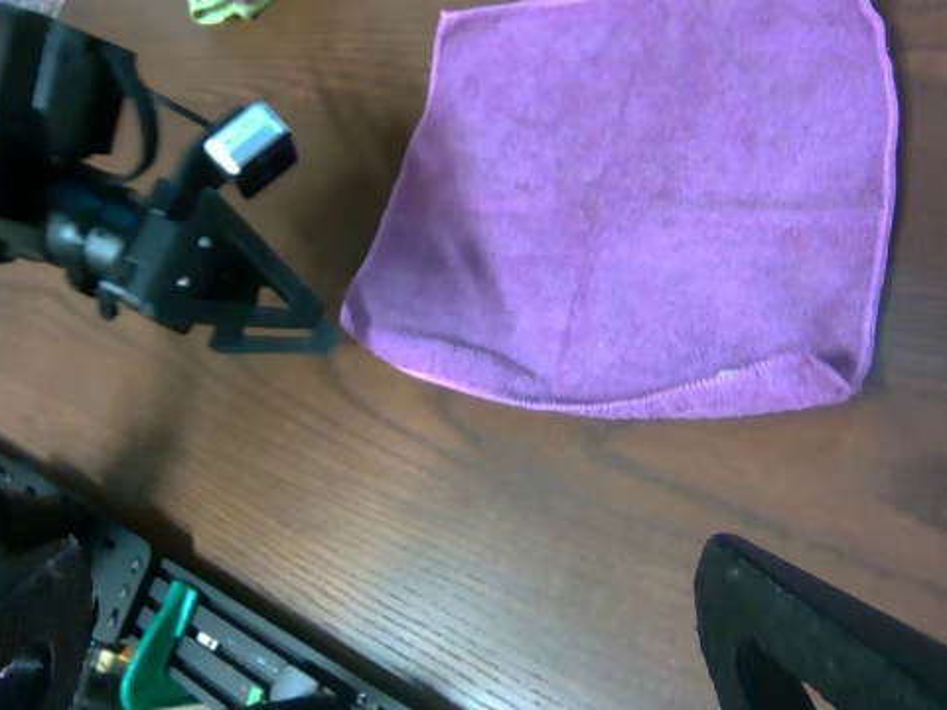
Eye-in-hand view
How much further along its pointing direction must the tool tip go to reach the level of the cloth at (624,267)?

roughly 282 mm

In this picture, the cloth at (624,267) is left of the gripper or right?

right

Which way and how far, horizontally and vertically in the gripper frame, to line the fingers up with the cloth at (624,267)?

right: 135 mm; down: 36 mm

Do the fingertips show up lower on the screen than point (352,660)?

no

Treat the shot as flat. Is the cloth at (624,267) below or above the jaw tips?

above

